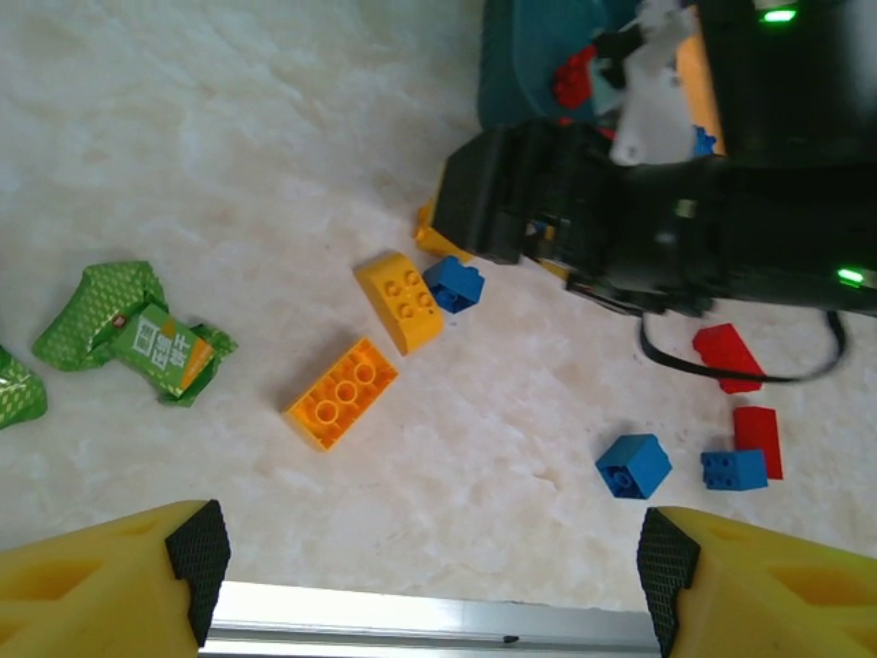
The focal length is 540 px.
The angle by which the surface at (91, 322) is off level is 14 degrees.
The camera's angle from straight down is 31 degrees.
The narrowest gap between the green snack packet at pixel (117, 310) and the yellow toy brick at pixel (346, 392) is 4.1 cm.
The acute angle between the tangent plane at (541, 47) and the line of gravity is 89 degrees.
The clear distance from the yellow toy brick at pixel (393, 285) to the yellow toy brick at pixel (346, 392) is 1.9 cm.
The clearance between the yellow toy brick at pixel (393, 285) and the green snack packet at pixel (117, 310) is 8.7 cm.
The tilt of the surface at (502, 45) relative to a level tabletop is 87 degrees.
